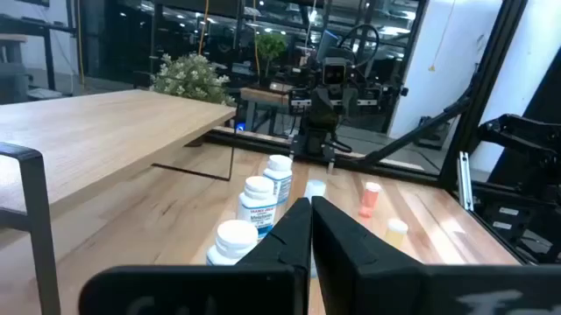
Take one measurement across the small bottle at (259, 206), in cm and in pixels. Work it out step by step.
Physical span ≈ 5.0 cm
Edges: (239, 204), (274, 209)
Span in the image = √((274 − 239)² + (209 − 204)²) = 35 px
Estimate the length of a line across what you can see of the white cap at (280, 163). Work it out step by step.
Physical span ≈ 3.9 cm
Edges: (268, 161), (291, 165)
Span in the image = √((291 − 268)² + (165 − 161)²) = 23 px
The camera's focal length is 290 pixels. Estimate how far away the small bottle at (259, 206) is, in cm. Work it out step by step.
Depth = focal length × physical span ÷ span in the image = 290 × 5.0 ÷ 35 = 41.4 cm
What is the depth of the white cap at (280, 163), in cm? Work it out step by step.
Depth = focal length × physical span ÷ span in the image = 290 × 3.9 ÷ 23 = 49.2 cm
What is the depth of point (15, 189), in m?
0.16
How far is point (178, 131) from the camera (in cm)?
32.6
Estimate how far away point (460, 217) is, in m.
0.60
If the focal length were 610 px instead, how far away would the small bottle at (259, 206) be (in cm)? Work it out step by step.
Depth = focal length × physical span ÷ span in the image = 610 × 5.0 ÷ 35 = 87.1 cm
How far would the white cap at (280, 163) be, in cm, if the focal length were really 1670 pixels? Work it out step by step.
Depth = focal length × physical span ÷ span in the image = 1670 × 3.9 ÷ 23 = 283.2 cm
